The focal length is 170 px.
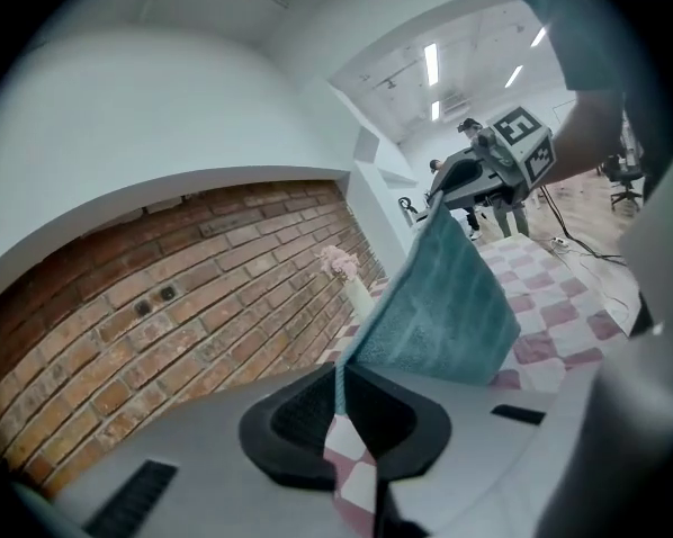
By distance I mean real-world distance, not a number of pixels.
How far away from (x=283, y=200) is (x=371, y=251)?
678mm

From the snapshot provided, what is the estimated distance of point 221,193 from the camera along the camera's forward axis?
0.50m

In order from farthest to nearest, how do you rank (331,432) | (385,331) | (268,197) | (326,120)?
(326,120), (268,197), (331,432), (385,331)

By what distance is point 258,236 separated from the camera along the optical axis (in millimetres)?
564

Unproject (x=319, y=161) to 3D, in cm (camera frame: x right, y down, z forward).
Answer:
(-8.6, -53.5, 76.8)

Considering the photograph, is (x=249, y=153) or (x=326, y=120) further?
(x=326, y=120)

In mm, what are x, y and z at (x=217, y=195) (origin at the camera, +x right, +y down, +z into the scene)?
(-400, -254, 485)

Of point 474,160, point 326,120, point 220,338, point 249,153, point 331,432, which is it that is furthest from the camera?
point 326,120

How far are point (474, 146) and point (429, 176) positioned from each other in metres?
5.43

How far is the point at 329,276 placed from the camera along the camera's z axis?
29.99 inches

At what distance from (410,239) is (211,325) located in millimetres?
1309

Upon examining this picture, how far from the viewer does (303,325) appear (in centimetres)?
58.0

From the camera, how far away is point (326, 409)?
0.08m

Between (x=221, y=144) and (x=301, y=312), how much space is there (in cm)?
61.4

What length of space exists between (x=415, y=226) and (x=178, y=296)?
1.85 meters

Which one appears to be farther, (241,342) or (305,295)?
(305,295)

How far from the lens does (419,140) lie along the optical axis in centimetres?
406.4

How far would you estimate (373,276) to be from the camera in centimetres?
105.9

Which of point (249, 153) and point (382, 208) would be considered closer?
point (249, 153)

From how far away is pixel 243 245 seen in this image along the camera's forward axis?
51.3 cm

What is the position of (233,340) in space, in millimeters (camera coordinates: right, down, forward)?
(-281, 193, 400)

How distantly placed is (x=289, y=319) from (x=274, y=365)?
158 mm

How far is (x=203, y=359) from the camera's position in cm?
32.6
